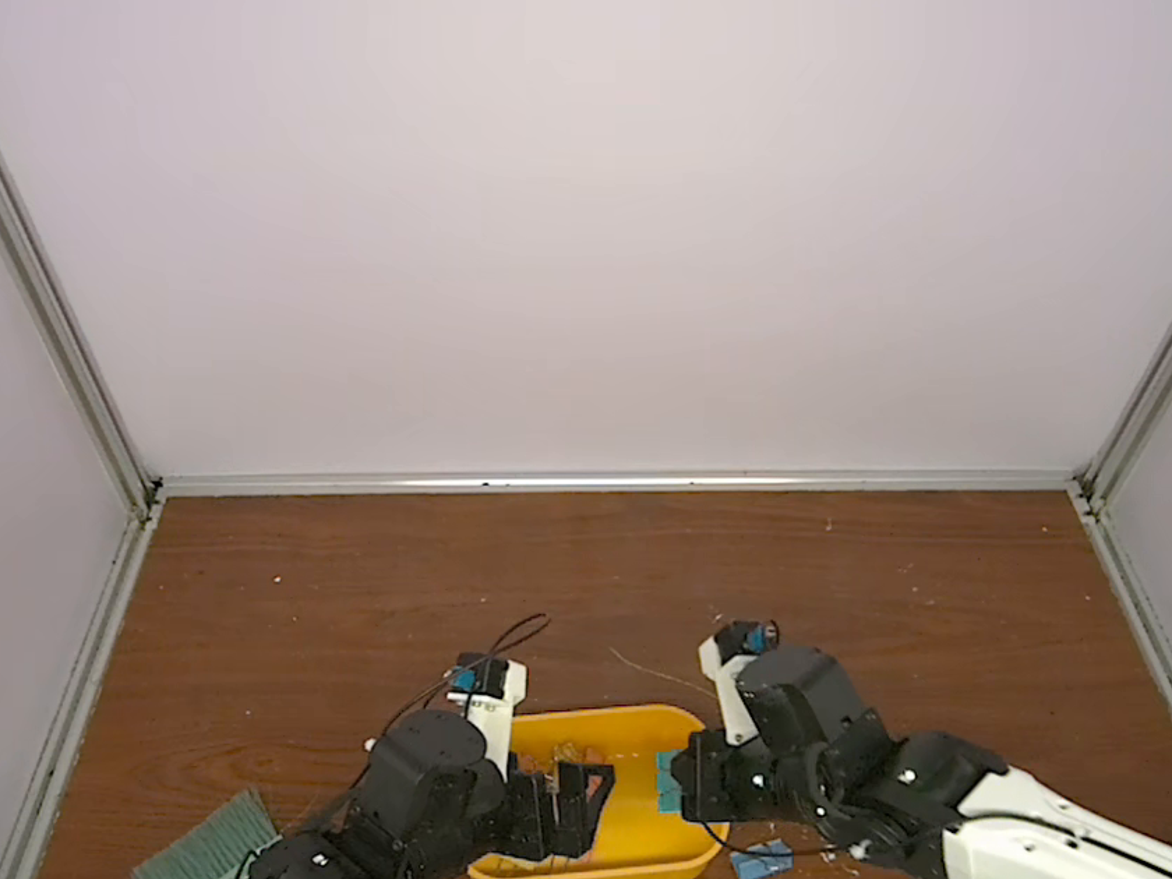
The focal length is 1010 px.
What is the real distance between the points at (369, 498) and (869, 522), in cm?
60.3
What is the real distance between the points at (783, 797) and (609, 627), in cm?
45.3
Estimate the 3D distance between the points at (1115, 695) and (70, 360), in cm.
118.1
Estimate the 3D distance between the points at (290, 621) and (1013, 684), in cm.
78.8
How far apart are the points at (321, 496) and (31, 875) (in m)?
0.524
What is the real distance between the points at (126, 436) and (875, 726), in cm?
96.3
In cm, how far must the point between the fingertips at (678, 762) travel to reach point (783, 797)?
16.3
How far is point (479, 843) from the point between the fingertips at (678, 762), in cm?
20.7
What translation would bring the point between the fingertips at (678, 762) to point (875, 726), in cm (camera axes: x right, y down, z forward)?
10.1, -5.9, -19.5
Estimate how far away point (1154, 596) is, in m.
1.178
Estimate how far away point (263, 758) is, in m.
1.007
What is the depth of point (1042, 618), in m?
1.110
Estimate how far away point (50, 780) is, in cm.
104.2
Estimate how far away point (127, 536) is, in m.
1.267
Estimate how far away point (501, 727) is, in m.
0.730
